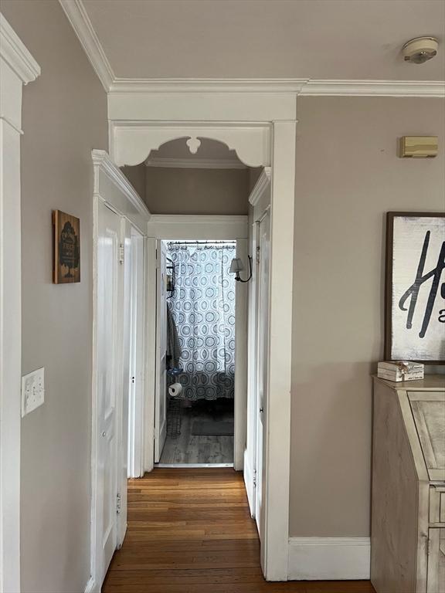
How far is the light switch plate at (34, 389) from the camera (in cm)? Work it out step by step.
Edges: (42, 367), (22, 417)
Physical span: about 16.3 cm
Span in the image = sqrt((42 - 22)^2 + (417 - 367)^2) = 54 px
Focal length: about 450 px
Distance from the camera = focal length * physical span / span in the image = 450 * 16.3 / 54 = 135.8 cm
